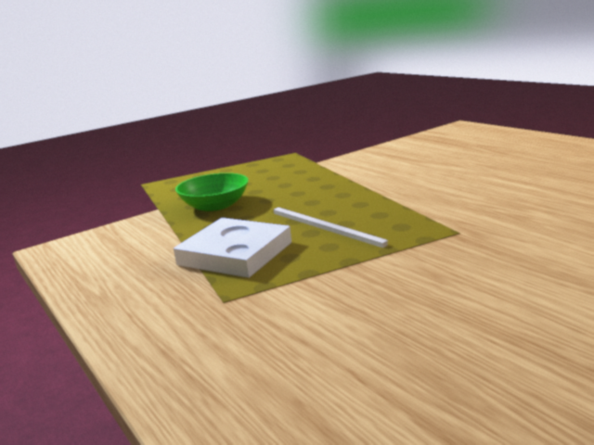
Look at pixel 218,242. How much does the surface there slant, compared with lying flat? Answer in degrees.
approx. 0 deg
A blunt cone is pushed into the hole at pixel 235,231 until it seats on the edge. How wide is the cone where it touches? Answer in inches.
approx. 1.6 in
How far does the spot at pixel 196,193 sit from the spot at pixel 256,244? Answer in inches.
approx. 11.0 in
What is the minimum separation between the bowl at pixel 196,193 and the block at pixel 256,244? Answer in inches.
approx. 2.7 in
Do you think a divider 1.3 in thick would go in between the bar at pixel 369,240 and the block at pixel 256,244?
yes
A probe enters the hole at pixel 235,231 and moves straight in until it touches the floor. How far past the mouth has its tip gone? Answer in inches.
approx. 0.2 in
